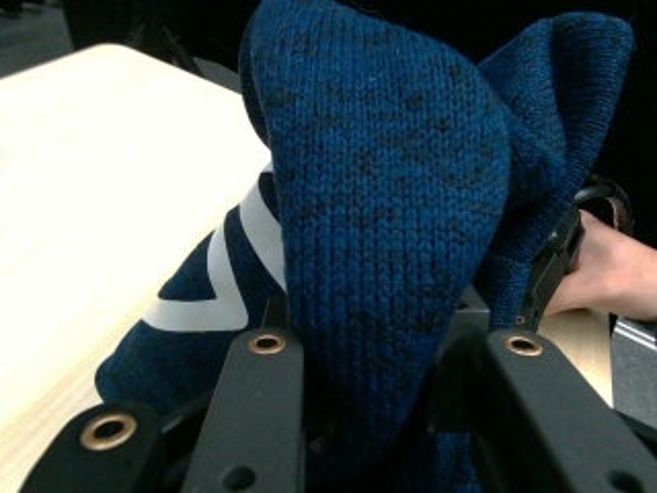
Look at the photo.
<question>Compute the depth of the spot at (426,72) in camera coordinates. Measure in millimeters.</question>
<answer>82</answer>
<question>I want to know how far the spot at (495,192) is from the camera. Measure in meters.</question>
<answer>0.077</answer>
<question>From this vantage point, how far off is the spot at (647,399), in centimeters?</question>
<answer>128.7</answer>
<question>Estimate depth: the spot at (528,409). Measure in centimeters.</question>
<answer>5.9</answer>
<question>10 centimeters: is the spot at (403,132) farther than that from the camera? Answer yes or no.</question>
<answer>no</answer>
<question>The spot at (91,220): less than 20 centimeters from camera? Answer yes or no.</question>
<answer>no</answer>
